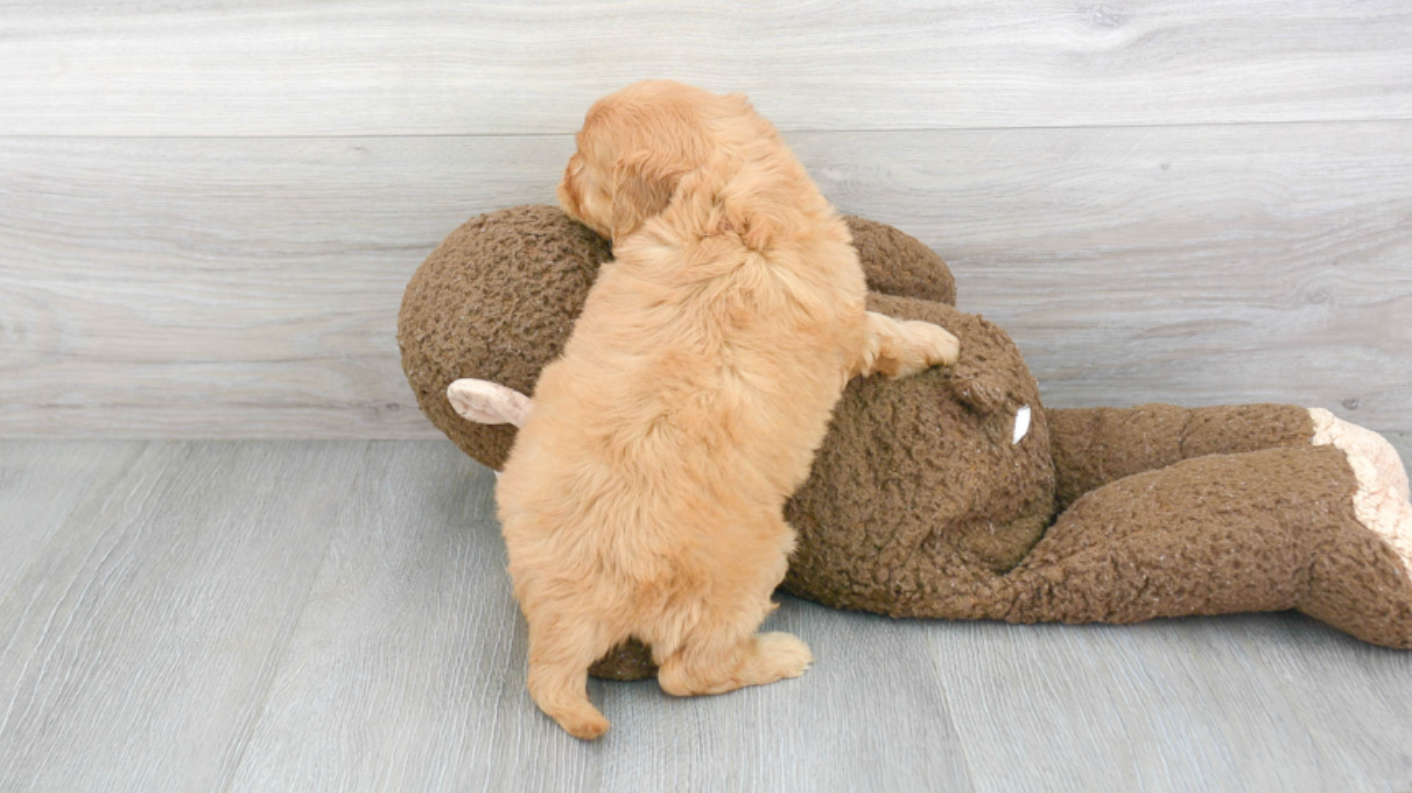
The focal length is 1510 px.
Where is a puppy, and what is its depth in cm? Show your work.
Pixel: (683, 402)
Edge pixels: (599, 732), (743, 101)
Span in pixels = √((743 − 599)² + (732 − 101)²) = 647 px
True span ≈ 29.1 cm
Distance from the camera = focal length × true span ÷ span in pixels = 1510 × 29.1 ÷ 647 = 67.9 cm
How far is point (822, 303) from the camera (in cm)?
68.7
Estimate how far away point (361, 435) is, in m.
0.951
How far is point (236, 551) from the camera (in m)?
0.831
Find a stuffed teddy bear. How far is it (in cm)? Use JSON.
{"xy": [983, 469], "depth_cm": 74.6}
